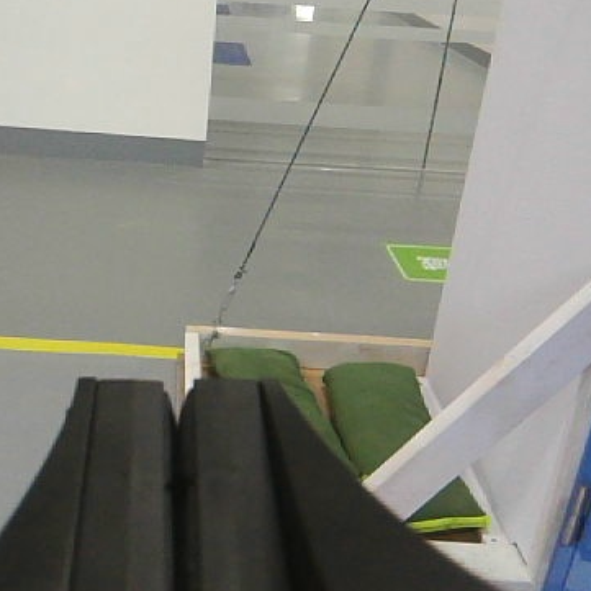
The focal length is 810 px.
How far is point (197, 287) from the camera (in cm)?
222.9
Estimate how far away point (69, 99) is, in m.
3.139
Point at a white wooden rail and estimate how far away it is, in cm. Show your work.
Location: (557, 352)
Opposite edges: (489, 370), (528, 415)
Size in the image = sqrt((528 - 489)^2 + (415 - 370)^2) = 60 px
Actual size ≈ 8.3 cm
Depth = focal length * actual size / size in the image = 810 * 8.3 / 60 = 112.1 cm
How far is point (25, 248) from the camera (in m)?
2.391
